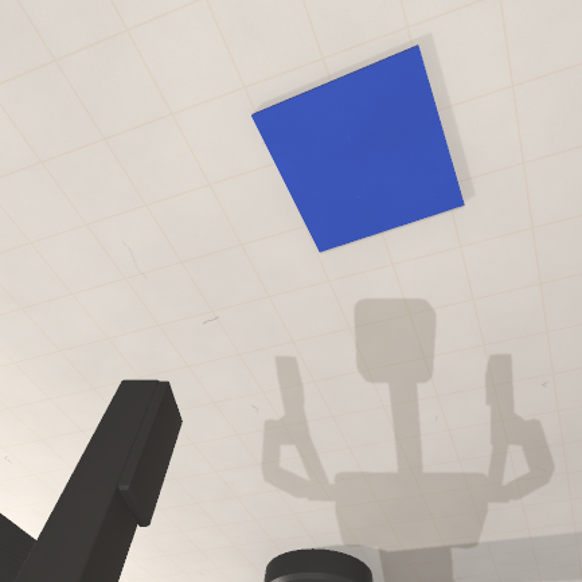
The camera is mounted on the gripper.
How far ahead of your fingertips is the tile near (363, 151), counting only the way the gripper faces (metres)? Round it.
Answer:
0.11 m.
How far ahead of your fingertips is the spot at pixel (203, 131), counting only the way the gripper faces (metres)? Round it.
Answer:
0.11 m.
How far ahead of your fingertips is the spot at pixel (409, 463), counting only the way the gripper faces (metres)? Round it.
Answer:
0.10 m.
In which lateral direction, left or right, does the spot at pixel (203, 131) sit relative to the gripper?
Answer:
Left.
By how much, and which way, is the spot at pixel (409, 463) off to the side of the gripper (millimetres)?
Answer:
Right by 34 mm.
